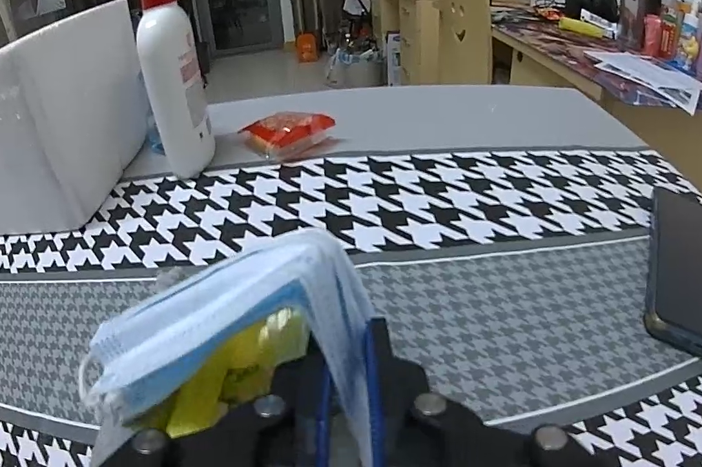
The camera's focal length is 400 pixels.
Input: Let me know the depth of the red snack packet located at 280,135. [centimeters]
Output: 32.0 centimeters
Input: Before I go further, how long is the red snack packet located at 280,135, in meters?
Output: 0.079 meters
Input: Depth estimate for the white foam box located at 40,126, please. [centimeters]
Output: 21.3 centimeters
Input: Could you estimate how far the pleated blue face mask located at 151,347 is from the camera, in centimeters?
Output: 10.8 centimeters
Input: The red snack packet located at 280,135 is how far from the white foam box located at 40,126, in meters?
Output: 0.195 meters
